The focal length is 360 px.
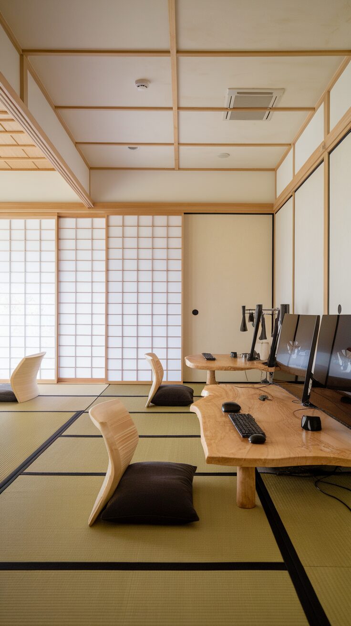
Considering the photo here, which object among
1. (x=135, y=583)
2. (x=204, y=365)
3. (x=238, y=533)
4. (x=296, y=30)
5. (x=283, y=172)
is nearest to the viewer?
(x=135, y=583)

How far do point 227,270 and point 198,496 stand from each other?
12.6ft

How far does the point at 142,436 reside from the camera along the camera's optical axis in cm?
312

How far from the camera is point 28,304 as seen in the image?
5.60 metres

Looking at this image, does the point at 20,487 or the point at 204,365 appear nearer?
the point at 20,487

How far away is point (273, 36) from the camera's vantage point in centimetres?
266

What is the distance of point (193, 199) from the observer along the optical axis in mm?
5473

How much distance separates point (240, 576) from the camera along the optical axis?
1492mm

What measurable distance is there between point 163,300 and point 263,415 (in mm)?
3703

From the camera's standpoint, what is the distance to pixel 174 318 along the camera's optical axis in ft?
18.0

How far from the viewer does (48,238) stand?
18.5 ft

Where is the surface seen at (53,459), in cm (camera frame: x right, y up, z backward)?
(-89, -107, -267)

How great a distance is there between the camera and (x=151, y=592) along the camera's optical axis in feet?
4.64

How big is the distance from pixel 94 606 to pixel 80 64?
3.55 metres

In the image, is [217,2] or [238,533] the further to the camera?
[217,2]

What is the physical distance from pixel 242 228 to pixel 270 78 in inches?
96.7

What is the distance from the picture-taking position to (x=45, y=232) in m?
5.64

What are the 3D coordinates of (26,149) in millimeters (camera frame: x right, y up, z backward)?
(-1848, 2038, -4527)

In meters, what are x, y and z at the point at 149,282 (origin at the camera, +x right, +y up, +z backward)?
(-0.39, 0.46, -5.49)

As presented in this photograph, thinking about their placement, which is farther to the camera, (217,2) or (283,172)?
(283,172)

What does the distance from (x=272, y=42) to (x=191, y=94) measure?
90 cm

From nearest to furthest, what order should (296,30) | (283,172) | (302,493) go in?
(302,493) < (296,30) < (283,172)

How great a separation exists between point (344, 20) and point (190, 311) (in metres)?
3.75
